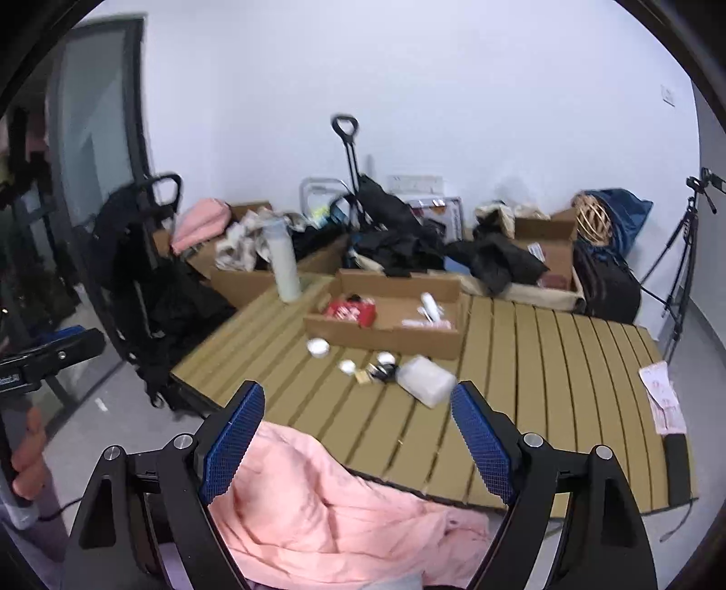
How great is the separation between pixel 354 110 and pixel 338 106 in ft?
0.271

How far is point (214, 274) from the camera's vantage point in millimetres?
1033

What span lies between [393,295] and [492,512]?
54.4cm

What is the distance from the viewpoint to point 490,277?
675 millimetres

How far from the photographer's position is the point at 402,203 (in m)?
1.023

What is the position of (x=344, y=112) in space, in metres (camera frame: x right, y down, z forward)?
(-0.064, -0.894, 1.050)

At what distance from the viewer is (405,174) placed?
3.649 ft

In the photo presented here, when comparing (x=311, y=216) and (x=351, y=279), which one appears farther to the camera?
(x=311, y=216)

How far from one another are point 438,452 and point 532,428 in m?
0.164

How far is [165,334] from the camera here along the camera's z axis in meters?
0.871

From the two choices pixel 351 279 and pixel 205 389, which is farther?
pixel 351 279

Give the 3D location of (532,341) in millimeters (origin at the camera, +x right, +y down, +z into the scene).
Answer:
(379, 73, 519)

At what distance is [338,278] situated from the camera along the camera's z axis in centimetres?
71.8

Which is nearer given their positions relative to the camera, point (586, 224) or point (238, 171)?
point (586, 224)

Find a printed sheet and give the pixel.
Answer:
[663,397]

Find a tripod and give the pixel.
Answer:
[685,254]

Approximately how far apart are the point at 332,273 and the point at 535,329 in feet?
2.572

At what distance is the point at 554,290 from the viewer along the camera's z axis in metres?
0.628

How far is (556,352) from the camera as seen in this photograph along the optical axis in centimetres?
47.7
